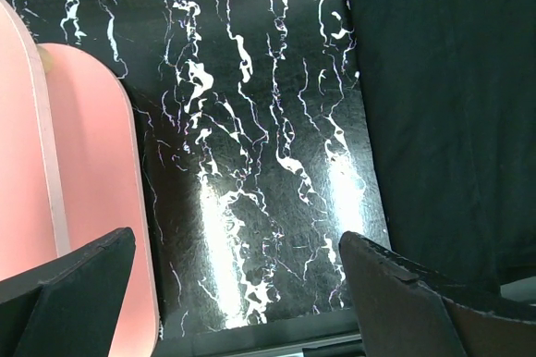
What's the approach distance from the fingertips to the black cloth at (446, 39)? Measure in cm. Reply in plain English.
29.4 cm along the approach axis.
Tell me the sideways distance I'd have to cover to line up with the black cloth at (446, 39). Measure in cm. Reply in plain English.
Best guess: 22.2 cm right.
